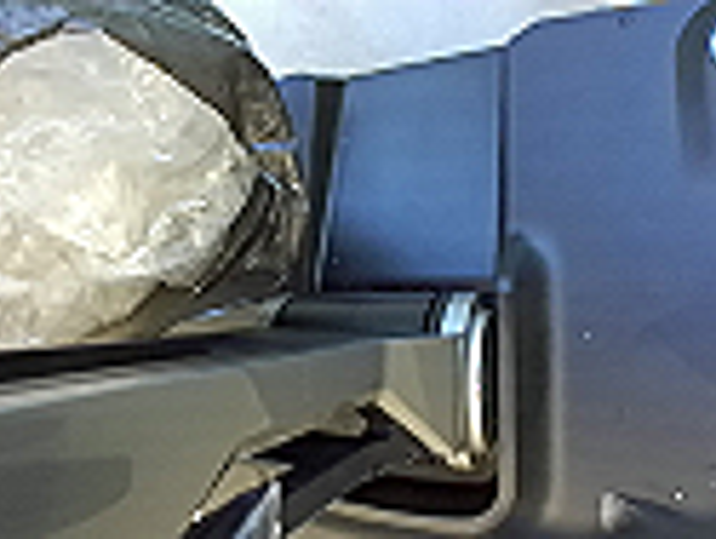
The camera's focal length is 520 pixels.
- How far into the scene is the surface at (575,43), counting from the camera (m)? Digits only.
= 0.396
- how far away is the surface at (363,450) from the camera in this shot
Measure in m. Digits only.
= 0.262
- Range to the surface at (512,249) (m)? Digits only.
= 0.392
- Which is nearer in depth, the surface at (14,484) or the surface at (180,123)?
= surface at (14,484)
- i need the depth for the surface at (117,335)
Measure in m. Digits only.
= 0.277
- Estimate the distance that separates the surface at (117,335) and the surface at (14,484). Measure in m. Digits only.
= 0.160
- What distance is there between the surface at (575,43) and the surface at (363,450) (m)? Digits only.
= 0.341
